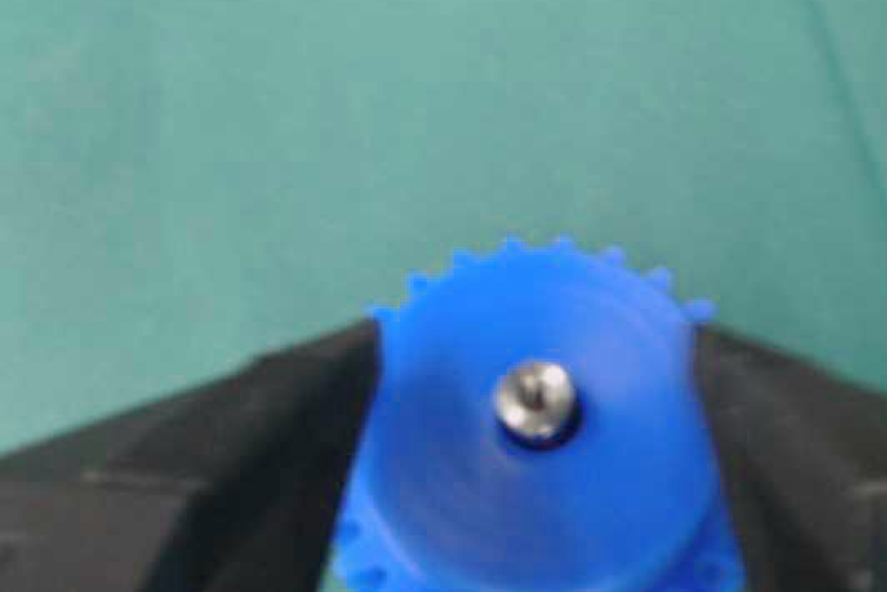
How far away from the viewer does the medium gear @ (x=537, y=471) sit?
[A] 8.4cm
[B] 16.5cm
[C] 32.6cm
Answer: [B] 16.5cm
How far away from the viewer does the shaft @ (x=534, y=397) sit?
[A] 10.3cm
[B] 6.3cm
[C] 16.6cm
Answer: [C] 16.6cm
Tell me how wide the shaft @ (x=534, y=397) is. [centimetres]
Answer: 1.3cm
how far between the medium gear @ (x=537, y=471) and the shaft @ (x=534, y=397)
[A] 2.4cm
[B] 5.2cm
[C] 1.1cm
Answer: [C] 1.1cm
